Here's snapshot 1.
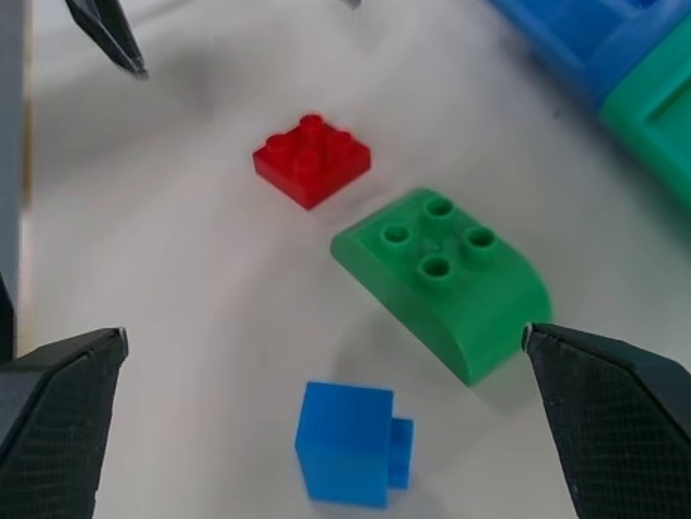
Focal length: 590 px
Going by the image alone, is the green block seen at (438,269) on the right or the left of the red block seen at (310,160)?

Right.

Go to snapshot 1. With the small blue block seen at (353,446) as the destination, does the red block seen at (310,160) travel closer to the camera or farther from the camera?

Closer.

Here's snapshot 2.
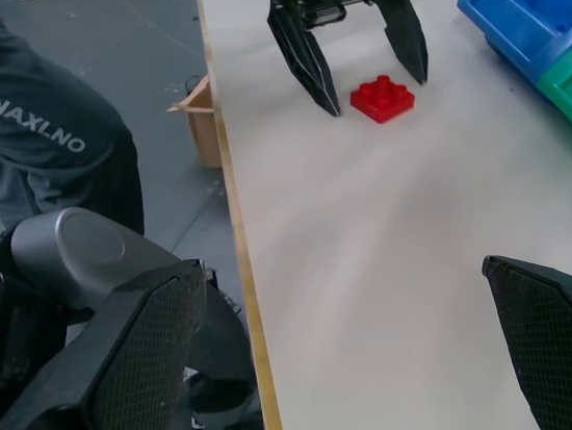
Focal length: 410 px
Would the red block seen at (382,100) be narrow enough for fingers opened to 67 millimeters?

Yes.

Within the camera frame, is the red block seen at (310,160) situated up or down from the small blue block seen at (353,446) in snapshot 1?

Up.

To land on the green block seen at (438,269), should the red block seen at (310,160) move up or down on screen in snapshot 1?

Down.

